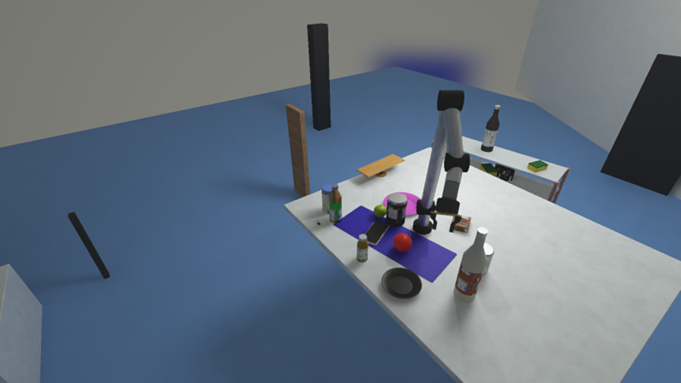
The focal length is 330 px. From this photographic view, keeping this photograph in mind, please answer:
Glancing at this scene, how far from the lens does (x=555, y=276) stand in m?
1.266

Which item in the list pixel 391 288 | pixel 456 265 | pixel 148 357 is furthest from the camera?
pixel 148 357

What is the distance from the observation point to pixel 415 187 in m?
1.800

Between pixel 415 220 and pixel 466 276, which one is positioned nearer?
pixel 466 276

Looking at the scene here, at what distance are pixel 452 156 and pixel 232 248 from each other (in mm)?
1865

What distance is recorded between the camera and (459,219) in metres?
1.054

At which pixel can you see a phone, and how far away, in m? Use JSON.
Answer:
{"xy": [376, 232], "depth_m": 1.476}

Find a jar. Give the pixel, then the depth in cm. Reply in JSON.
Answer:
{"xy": [396, 210], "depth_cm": 146.2}

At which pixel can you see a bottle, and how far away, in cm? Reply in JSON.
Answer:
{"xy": [471, 269], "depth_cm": 108.5}

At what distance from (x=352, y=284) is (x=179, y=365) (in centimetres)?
105.4

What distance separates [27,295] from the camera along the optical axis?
6.257 feet

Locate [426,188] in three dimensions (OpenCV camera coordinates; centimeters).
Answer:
(34.4, -1.4, 133.6)

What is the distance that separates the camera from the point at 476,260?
1.067 metres

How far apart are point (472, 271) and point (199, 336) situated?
1551 millimetres

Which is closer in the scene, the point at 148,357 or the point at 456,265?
the point at 456,265

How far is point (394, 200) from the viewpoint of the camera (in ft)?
4.797

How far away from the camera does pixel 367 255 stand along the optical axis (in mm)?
1336

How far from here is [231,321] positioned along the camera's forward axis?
194.0 centimetres

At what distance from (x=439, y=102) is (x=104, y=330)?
2.157 m

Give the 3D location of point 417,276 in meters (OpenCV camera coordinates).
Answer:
(0.290, 0.322, 1.251)
